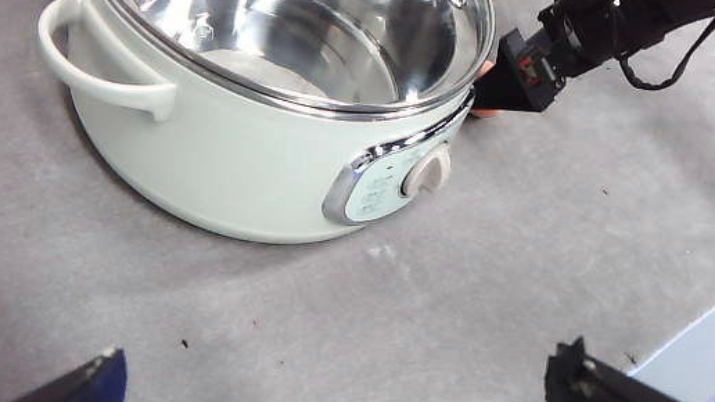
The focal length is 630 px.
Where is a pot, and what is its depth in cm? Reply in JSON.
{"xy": [269, 67], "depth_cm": 49.0}
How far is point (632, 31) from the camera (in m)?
0.42
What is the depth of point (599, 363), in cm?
11.9
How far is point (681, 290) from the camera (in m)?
0.52
